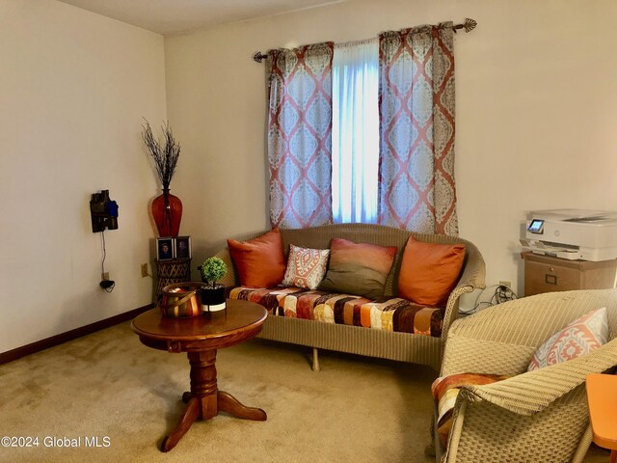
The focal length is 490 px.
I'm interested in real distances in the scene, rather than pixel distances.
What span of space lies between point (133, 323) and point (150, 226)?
2407 mm

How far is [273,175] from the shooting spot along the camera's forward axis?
4098 millimetres

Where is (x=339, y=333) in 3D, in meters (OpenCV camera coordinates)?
(0.20, 0.63, 3.06)

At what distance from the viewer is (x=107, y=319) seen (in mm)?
4172

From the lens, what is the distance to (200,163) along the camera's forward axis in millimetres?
4566

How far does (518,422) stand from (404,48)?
9.21 feet

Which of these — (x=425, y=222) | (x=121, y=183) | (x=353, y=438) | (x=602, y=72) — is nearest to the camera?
(x=353, y=438)

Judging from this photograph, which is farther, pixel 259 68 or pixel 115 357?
pixel 259 68

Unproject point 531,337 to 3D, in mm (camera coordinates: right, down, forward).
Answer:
(901, 426, 1978)

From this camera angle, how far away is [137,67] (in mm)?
4391

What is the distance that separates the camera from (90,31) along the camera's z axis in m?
3.95

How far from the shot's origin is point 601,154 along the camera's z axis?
10.0 ft

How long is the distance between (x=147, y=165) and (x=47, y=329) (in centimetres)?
166

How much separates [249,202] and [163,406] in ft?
6.81

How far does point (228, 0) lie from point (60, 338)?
2885 mm

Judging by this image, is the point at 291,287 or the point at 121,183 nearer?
the point at 291,287

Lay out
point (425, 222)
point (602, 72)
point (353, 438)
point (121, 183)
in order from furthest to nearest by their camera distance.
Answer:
point (121, 183)
point (425, 222)
point (602, 72)
point (353, 438)

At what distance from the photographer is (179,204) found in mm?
4414

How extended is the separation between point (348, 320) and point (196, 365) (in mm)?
1010

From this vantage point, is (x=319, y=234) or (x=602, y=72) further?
(x=319, y=234)

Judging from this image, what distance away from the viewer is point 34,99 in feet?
11.6

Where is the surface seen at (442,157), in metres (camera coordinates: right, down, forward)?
(0.95, -0.52, 3.47)

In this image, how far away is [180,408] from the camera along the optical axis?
269cm
